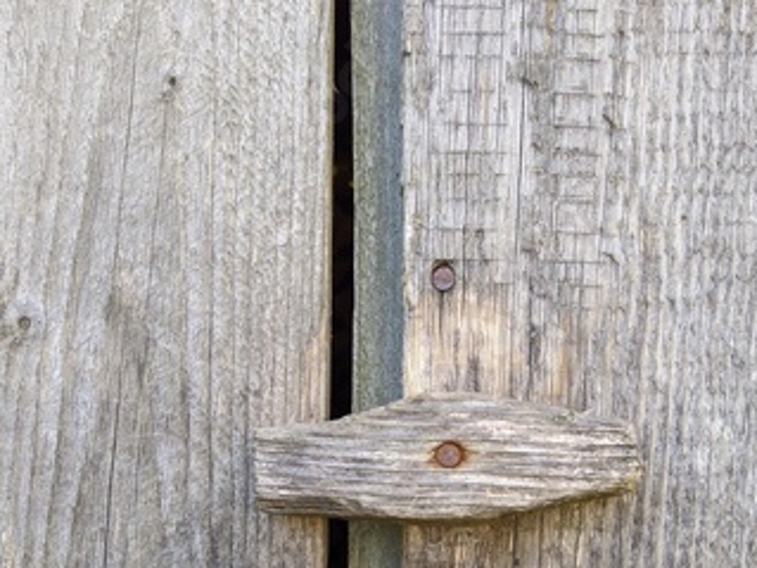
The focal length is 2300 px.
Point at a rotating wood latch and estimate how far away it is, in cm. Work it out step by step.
Pixel: (442, 462)
Opposite edges: (257, 466), (637, 452)
Apparent span = sqrt((637 - 257)^2 + (466 - 452)^2) = 380 px
Actual span: about 11.5 cm
Depth = focal length * actual span / apparent span = 2300 * 11.5 / 380 = 69.6 cm
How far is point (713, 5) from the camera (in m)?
0.709
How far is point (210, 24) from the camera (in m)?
0.717
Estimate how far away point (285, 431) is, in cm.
70.2
